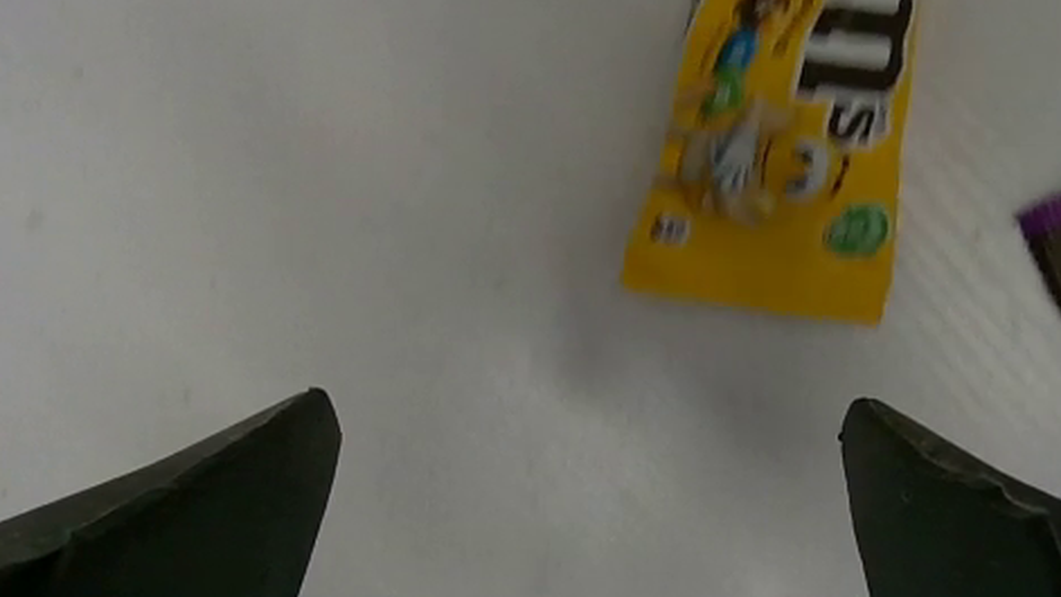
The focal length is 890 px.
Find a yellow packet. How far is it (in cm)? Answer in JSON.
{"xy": [767, 215], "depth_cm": 20.1}
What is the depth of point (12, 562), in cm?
7.8
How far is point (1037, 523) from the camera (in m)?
0.09
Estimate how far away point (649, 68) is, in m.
0.22
